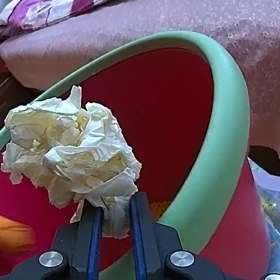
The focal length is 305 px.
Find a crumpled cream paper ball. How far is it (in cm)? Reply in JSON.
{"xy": [70, 149], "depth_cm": 10.9}
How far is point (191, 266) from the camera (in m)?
0.074
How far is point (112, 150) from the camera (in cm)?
11.4
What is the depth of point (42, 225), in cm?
29.4
